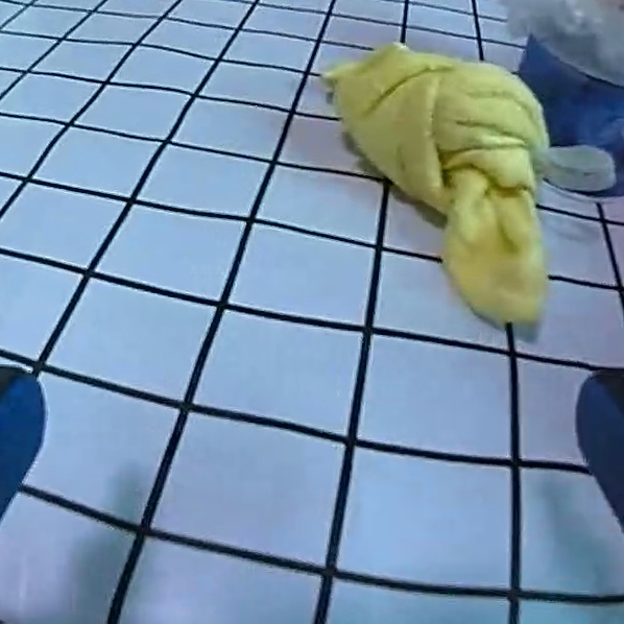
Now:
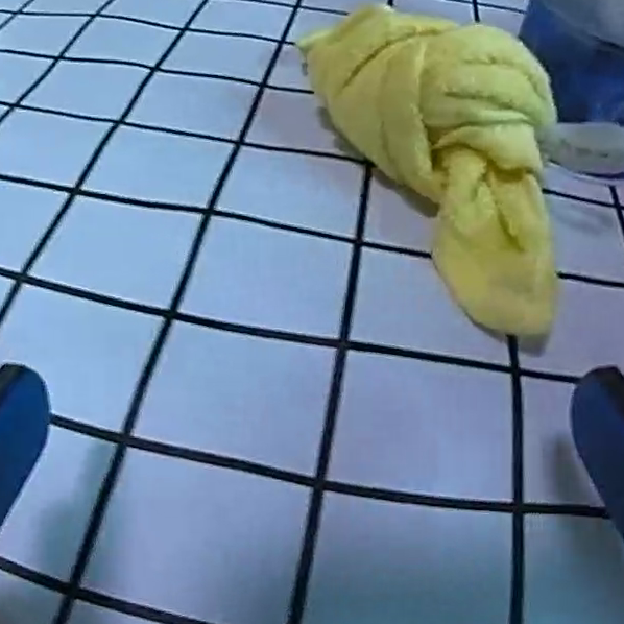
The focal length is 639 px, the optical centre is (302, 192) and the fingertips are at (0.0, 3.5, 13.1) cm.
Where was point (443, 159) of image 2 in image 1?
[452, 178]
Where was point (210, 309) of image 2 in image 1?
[254, 300]
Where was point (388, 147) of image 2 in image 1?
[405, 167]
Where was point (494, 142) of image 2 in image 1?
[495, 163]
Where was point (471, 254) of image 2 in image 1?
[474, 257]
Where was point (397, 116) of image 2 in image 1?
[412, 140]
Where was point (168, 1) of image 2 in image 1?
[202, 33]
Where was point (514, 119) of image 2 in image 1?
[513, 144]
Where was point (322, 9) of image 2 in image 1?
[342, 44]
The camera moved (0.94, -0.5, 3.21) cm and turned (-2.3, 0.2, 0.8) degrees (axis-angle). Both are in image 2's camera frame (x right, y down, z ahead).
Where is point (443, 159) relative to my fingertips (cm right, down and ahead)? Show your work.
In image 1: (452, 178)
Lens distortion: small
With the camera's turn undone = (452, 178) rotated by (2.3, -0.2, -0.8) degrees = (450, 150)
Shift in y = 150 - 159 = -9 px, too small to triangulate
Estimated depth ≈ 18.3 cm
Right of the camera = (x - centre x) × depth / focal length = (443 - 302) × 18.3 / 639 = 4.0 cm
Down from the camera = (y - centre y) × depth / focal length = (159 - 192) × 18.3 / 639 = -0.9 cm
From the fingertips = (right, down, depth) - fingertips = (4.0, -0.9, 18.3) - (0.0, 3.5, 13.1) = (4.0, -4.4, 5.2) cm
Is that point where the fingertips would close? no
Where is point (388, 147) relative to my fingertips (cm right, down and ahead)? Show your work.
In image 1: (405, 167)
Lens distortion: too large to triangulate
Estimated depth ≈ 19.3 cm
Right of the camera = (x - centre x) × depth / focal length = (388 - 302) × 19.3 / 639 = 2.6 cm
Down from the camera = (y - centre y) × depth / focal length = (147 - 192) × 19.3 / 639 = -1.4 cm
From the fingertips = (right, down, depth) - fingertips = (2.6, -1.4, 19.3) - (0.0, 3.5, 13.1) = (2.6, -4.9, 6.2) cm
Is that point where the fingertips would close? no
